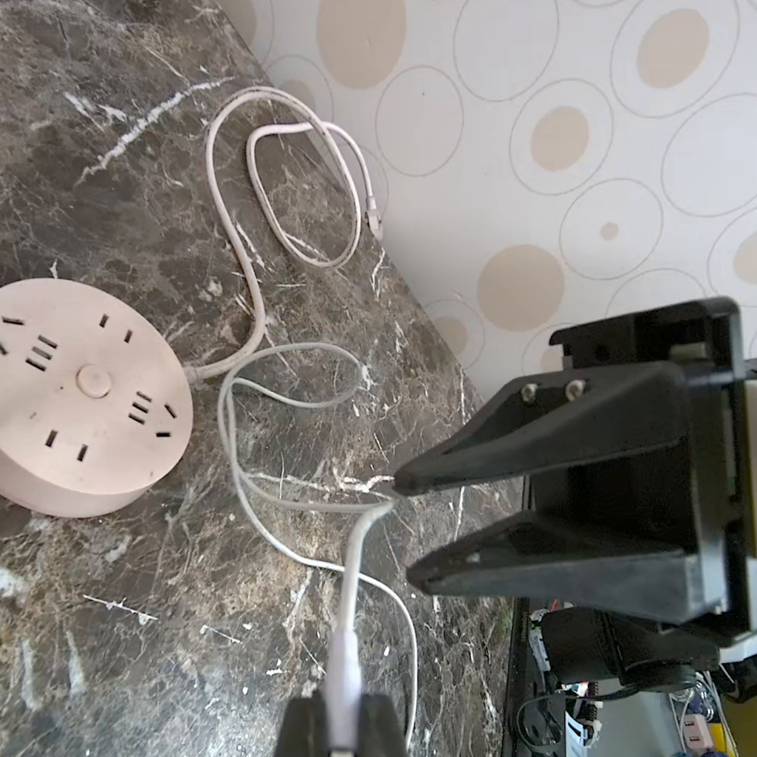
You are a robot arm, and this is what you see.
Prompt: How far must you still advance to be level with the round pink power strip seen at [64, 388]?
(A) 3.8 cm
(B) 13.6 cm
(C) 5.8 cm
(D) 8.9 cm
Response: B

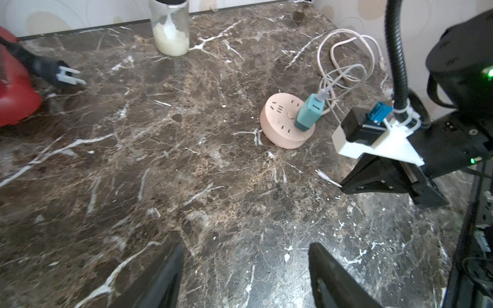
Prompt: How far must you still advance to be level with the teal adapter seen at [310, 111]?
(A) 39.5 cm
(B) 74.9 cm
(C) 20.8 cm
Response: C

